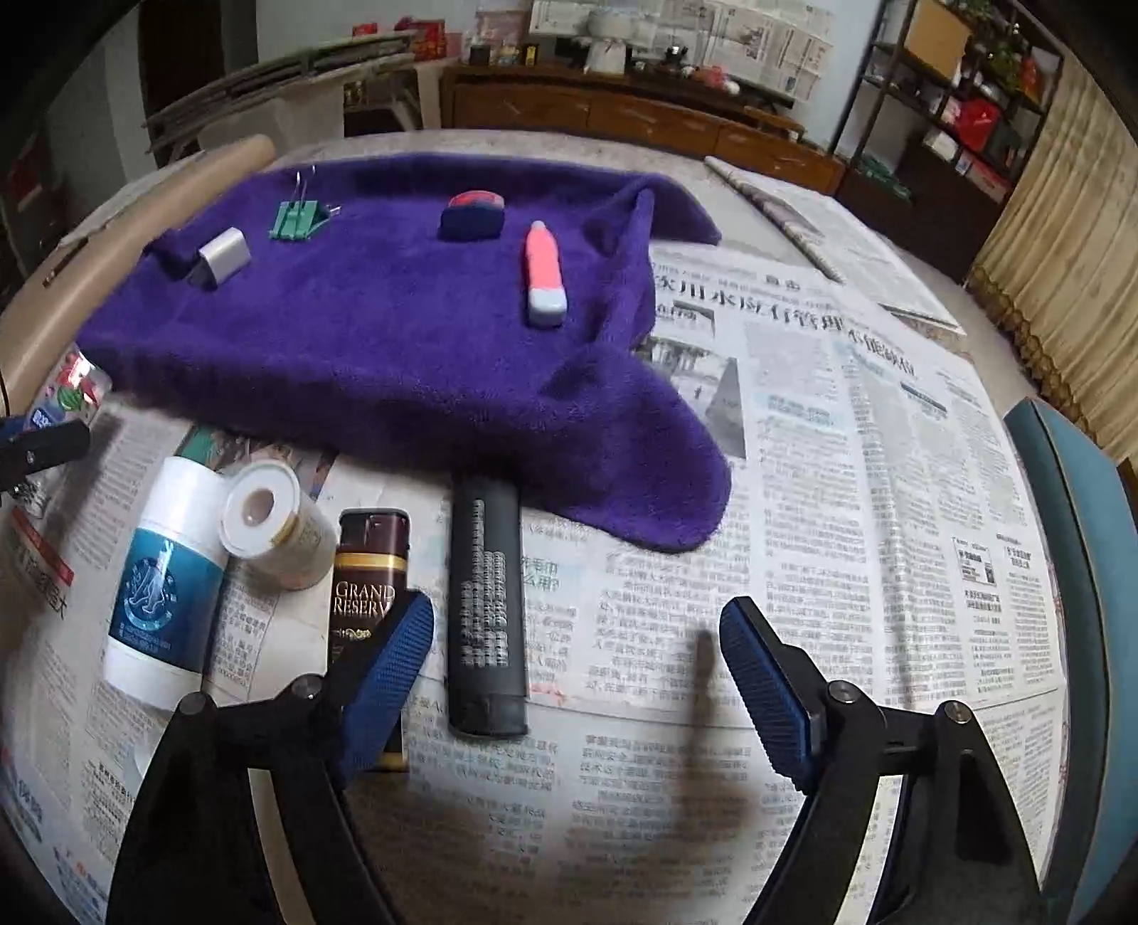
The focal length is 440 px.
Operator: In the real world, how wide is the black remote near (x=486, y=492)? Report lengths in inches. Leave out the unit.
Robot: 0.8
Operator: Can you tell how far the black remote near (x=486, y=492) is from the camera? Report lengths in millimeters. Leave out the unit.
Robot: 127
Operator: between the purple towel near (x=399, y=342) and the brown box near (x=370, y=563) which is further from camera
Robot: purple towel
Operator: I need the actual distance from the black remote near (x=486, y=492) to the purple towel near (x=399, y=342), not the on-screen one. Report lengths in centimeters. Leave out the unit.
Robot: 8.6
